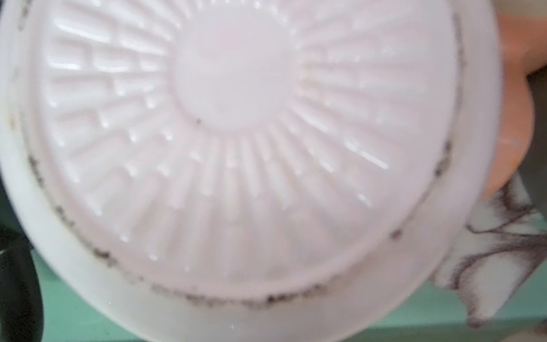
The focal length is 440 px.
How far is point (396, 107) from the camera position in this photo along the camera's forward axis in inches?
2.86

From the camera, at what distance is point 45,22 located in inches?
2.74

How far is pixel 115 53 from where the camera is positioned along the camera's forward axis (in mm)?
71

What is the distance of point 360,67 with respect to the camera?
0.074m

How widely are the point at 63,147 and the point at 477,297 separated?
0.144m

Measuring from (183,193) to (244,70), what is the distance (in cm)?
2.1

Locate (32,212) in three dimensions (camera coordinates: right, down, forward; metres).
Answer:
(-0.039, 0.006, 0.067)

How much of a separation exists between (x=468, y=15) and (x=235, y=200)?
0.149 ft

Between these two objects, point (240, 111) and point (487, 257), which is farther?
point (487, 257)

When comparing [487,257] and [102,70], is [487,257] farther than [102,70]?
Yes

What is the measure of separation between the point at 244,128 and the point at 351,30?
2.2 centimetres

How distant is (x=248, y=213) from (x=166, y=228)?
1.3 centimetres

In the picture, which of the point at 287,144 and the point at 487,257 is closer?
the point at 287,144

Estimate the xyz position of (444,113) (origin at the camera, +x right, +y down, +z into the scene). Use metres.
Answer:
(0.026, -0.008, 0.072)

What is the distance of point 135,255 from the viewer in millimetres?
66

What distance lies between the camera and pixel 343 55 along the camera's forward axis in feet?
0.242

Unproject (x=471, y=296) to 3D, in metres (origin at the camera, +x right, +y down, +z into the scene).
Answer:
(0.067, 0.041, 0.159)

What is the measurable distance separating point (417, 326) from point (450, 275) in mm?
20

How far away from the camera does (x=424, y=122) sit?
72mm

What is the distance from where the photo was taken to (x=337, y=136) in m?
0.072

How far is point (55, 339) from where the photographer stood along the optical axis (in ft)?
0.495
